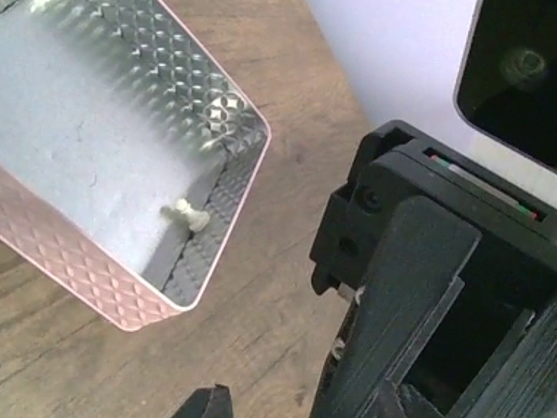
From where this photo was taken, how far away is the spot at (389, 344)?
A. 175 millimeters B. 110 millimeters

B

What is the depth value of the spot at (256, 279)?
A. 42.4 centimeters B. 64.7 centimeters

A

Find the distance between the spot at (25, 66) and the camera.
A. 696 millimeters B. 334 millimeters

B

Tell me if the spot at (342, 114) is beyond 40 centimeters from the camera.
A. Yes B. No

A

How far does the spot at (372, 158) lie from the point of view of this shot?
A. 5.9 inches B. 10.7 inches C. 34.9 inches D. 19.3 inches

A

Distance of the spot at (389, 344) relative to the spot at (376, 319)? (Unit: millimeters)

6 millimeters

